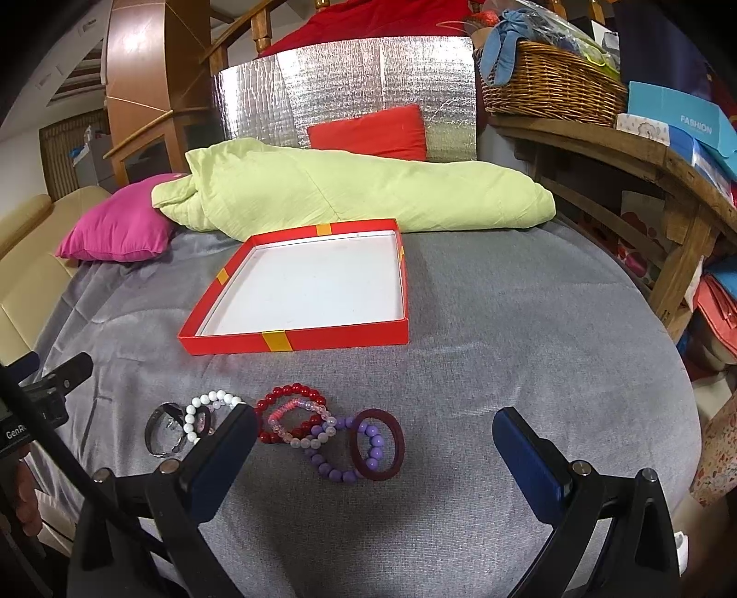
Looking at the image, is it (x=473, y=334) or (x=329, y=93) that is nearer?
(x=473, y=334)

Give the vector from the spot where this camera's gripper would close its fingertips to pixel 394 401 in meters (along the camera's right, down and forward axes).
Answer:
(0.016, 0.027, 0.099)

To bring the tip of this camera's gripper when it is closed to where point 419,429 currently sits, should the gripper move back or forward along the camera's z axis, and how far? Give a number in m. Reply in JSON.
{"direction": "forward", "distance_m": 0.078}

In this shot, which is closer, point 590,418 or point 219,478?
point 219,478

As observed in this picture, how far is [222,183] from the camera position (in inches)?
18.24

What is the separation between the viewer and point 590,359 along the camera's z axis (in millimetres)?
234

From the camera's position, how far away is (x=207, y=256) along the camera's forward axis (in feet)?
1.681

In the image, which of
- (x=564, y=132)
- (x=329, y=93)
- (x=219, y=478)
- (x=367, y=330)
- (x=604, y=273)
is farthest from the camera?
(x=329, y=93)

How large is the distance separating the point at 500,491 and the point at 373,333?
176mm

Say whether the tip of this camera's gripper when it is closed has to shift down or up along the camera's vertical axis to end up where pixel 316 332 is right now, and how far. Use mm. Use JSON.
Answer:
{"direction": "up", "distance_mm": 29}

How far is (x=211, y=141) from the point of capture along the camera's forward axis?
0.856 metres

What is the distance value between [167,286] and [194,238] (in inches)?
6.94

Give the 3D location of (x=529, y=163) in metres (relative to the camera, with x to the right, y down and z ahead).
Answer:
(0.628, -0.650, 0.875)

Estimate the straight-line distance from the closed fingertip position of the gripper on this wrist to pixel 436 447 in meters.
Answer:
0.098

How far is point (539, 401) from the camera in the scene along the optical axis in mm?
209

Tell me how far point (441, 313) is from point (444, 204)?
24.5 centimetres

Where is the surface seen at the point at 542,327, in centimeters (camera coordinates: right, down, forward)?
(18.9, 0.3, 27.7)

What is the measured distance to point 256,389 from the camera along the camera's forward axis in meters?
0.248

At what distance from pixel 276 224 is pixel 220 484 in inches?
20.33

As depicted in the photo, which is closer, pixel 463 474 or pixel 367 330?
pixel 463 474

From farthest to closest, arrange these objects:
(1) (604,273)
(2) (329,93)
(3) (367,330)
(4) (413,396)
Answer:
(2) (329,93), (1) (604,273), (3) (367,330), (4) (413,396)

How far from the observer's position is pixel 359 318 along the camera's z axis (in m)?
0.305

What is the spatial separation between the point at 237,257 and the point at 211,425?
0.980ft

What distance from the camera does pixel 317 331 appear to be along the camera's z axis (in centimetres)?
26.3

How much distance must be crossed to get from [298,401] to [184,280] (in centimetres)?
39.8

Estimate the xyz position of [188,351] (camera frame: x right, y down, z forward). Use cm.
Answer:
(-22.6, 3.3, 29.2)

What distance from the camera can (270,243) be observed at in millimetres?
480
